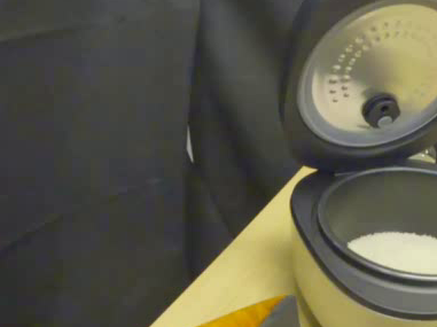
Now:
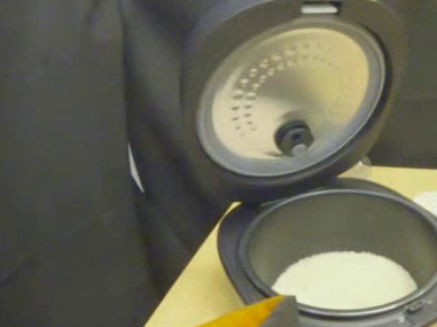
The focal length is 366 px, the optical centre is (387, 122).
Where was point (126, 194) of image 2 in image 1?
[177, 163]
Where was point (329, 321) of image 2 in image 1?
[405, 285]
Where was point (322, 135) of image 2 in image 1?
[407, 112]
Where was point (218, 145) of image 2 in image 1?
[311, 107]
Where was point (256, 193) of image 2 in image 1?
[334, 162]
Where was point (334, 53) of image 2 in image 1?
[432, 33]
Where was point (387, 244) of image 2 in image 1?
out of view
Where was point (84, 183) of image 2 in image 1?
[135, 146]
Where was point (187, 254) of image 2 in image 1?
[223, 233]
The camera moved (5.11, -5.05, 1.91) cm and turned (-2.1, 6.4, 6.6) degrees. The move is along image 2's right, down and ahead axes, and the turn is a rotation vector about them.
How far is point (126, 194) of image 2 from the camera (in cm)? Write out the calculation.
Same point in image 1: (177, 163)
Lens distortion: too large to triangulate
Depth ~ 78.7 cm
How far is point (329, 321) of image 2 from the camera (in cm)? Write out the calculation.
Same point in image 1: (405, 285)
Lens distortion: too large to triangulate
Depth ~ 27.2 cm
